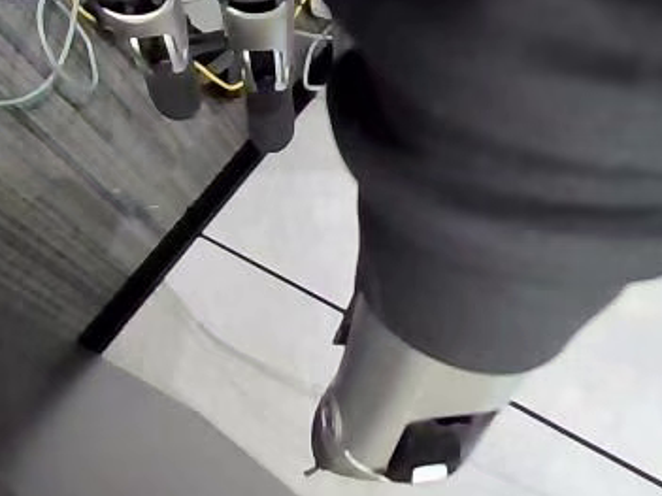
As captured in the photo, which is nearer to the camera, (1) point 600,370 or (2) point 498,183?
(2) point 498,183

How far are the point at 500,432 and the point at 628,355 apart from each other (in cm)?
14.5

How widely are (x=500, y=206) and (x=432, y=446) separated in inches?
2.24

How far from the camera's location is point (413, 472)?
0.372 ft

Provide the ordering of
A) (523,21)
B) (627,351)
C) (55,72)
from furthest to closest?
1. (55,72)
2. (627,351)
3. (523,21)

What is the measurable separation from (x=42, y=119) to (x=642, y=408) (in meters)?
0.71

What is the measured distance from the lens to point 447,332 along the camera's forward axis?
0.08 m

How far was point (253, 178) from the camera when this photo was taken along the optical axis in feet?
2.86

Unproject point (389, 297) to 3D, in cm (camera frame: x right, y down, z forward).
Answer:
(0.8, 0.7, 7.8)

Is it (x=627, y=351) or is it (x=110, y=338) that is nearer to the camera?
(x=627, y=351)

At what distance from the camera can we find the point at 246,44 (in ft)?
0.51

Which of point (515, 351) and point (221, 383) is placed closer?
point (515, 351)

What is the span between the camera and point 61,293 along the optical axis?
0.78m

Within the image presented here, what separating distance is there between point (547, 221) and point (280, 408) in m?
0.63

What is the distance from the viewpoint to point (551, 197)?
0.06 metres

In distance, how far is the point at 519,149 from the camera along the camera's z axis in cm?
5.8

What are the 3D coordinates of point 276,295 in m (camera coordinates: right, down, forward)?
(-0.071, 0.061, 0.748)

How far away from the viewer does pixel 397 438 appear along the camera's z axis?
4.00 inches

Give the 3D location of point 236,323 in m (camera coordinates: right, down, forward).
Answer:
(-0.123, 0.098, 0.749)

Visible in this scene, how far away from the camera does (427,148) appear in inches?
2.44

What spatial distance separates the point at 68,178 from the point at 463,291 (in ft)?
2.47

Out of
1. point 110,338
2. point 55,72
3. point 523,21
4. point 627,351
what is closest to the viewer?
point 523,21

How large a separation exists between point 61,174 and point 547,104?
29.95 inches
